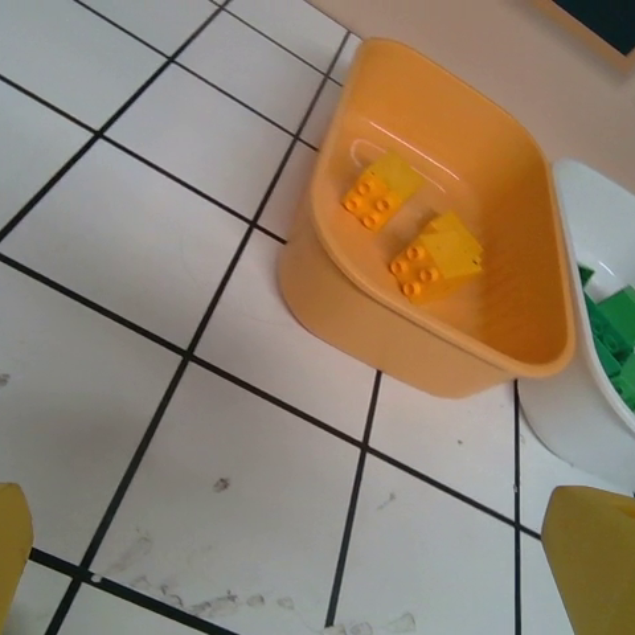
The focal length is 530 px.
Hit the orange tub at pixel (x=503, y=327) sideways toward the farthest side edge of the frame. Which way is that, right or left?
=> Left.
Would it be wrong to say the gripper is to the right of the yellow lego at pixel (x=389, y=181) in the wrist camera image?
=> Yes.
